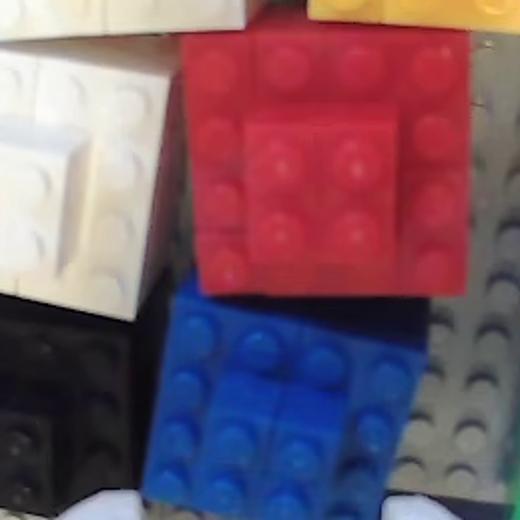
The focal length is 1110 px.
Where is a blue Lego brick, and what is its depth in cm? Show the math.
Pixel: (284, 394)
Opposite edges: (162, 377), (404, 426)
Size in the image = √((404 - 162)² + (426 - 377)²) = 247 px
True size ≈ 3.1 cm
Depth = focal length × true size / size in the image = 1110 × 3.1 / 247 = 13.9 cm
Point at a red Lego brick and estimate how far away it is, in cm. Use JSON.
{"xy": [330, 129], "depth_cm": 11.6}
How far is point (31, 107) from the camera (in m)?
0.126
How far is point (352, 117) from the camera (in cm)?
11.7
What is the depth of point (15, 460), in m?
0.139
